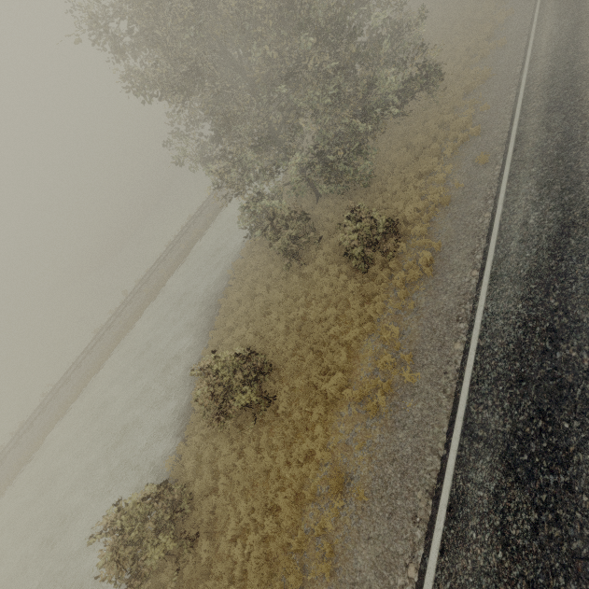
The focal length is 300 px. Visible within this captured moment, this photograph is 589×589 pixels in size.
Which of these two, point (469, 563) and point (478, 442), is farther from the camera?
point (478, 442)

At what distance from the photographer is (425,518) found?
7343mm

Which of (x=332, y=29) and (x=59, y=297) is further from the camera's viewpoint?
(x=59, y=297)

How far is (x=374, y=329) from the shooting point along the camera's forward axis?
38.4ft

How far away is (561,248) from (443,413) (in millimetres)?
6231

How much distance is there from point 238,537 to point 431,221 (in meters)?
14.4

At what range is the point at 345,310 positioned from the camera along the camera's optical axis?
13433 millimetres

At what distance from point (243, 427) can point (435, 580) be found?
816 cm

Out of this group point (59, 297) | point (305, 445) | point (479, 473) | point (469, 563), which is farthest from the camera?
point (59, 297)

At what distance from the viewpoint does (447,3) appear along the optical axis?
3063cm

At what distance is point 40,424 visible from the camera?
24791 millimetres

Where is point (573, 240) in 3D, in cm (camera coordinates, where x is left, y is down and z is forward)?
(-848, -165, 910)

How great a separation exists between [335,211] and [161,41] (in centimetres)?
1136

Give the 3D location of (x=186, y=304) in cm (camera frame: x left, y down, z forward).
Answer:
(876, 82, 2412)

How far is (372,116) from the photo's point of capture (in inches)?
587

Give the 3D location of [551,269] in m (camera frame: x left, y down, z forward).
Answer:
(-7.70, -0.76, 8.98)

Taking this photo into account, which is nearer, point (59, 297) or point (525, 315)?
point (525, 315)

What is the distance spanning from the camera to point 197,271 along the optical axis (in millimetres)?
27220

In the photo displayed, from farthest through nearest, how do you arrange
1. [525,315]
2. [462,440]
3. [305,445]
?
[305,445] → [525,315] → [462,440]

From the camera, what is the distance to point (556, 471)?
6.39 m

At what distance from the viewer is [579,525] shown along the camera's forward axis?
577 centimetres

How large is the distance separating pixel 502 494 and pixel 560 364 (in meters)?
3.45
